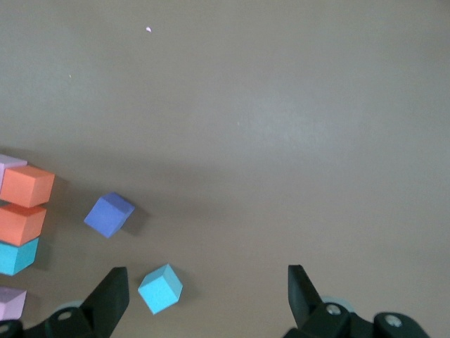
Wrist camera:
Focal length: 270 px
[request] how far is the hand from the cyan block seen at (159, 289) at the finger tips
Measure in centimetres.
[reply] ~42.9 cm
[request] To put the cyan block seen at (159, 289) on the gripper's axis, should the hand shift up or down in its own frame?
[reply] down
